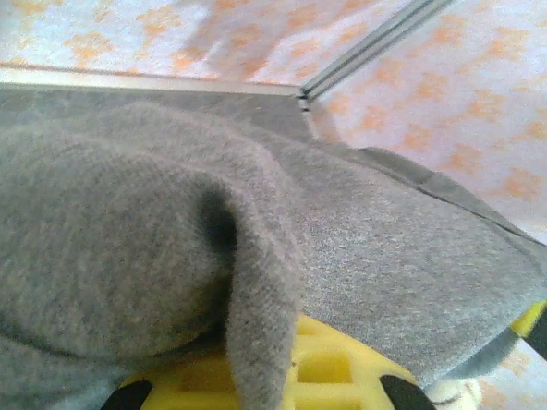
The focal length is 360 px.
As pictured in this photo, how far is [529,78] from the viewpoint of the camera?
1.847ft

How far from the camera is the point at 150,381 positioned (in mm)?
63

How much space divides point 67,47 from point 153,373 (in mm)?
490

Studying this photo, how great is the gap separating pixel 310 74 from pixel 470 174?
370mm

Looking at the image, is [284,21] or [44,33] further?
[284,21]

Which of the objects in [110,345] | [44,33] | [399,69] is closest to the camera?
[110,345]

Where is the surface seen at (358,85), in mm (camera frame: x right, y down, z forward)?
(179, -251, 764)

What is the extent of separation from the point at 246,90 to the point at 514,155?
0.468m

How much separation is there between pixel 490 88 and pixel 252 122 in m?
0.399

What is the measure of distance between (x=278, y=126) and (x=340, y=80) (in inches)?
7.77

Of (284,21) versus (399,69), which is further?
(399,69)

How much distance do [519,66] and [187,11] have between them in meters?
0.506

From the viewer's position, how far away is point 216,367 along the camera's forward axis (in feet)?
0.228

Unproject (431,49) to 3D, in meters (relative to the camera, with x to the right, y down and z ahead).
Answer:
(0.282, -0.279, 0.652)

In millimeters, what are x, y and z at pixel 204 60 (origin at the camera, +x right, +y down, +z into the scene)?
(-110, -231, 572)

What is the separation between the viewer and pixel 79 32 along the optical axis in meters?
0.419

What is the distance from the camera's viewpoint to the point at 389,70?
71.3 cm

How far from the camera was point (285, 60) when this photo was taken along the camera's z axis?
0.674m

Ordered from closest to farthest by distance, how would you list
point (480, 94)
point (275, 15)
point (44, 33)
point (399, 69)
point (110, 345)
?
point (110, 345)
point (44, 33)
point (275, 15)
point (480, 94)
point (399, 69)

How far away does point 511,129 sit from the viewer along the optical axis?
1.940 feet

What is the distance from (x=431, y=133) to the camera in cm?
68.0

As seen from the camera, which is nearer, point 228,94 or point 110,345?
point 110,345

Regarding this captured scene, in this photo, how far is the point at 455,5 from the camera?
2.012 ft
